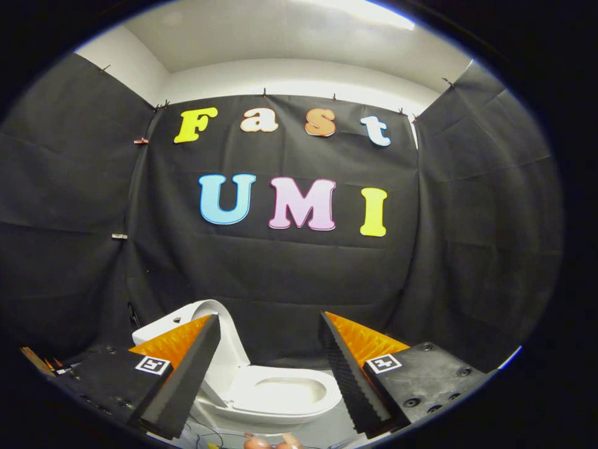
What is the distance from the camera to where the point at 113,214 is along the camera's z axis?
759mm

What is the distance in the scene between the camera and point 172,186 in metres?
0.976

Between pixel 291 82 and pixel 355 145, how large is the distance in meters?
0.905

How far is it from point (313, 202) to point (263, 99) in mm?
992

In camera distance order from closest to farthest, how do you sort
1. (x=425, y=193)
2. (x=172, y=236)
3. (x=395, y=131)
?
(x=172, y=236) < (x=425, y=193) < (x=395, y=131)

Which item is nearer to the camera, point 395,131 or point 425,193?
point 425,193

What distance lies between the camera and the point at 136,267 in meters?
0.835

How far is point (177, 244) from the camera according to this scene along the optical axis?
2.972 feet

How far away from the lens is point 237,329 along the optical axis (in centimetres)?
90.1

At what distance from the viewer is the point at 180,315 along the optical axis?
1.534ft

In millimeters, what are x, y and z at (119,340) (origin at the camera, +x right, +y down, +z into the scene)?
(-972, 746, 603)

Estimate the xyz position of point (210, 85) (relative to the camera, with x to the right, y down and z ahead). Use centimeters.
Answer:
(-70.0, -140.3, 124.4)

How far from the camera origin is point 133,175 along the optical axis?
0.922 meters

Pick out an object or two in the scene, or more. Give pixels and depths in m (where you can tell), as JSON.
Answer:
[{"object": "toilet lid", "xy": [220, 339]}, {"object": "white ceiling", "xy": [266, 44]}, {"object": "pale floor", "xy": [326, 429]}, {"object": "white toilet", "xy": [266, 390]}, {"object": "black cloth wall", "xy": [273, 280], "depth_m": 0.950}]

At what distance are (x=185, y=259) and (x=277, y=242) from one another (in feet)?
1.570

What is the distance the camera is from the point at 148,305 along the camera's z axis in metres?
0.822

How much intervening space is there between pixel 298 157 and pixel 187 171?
2.128 ft
